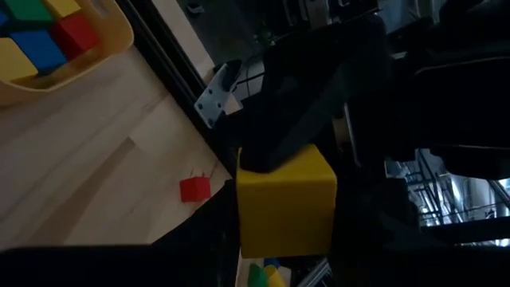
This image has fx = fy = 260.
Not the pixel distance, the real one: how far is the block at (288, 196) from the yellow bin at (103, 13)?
30.8 cm
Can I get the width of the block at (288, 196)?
3.0 cm
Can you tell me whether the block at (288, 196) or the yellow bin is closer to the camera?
the block
